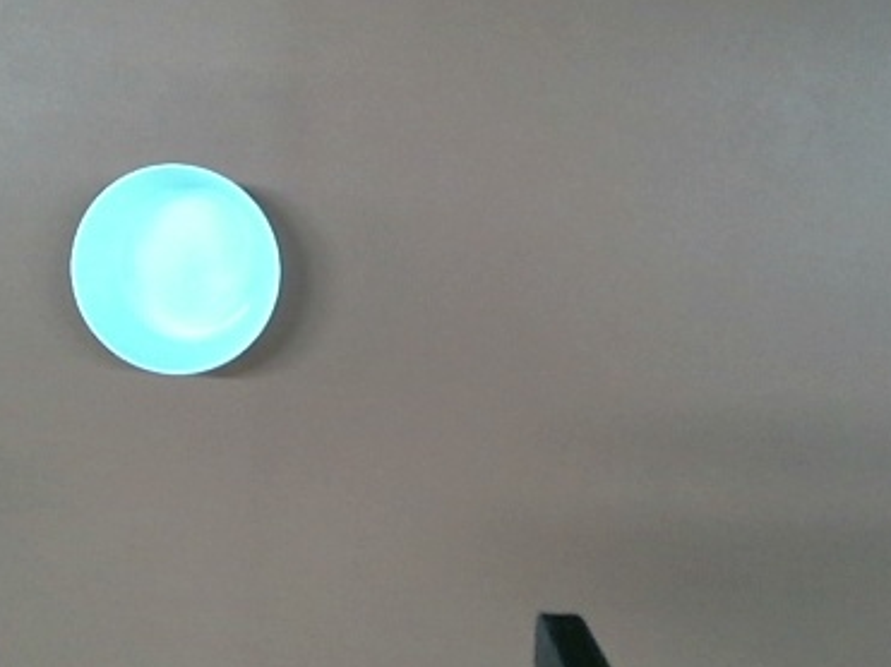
[request] how wide the blue bowl is (centimetres)? Round it. Tell me briefly.
[reply] 12 cm, roughly.
[request] What distance separates the blue bowl from the camera (centimetres)? Round it. Tell me briefly.
[reply] Somewhere near 56 cm.
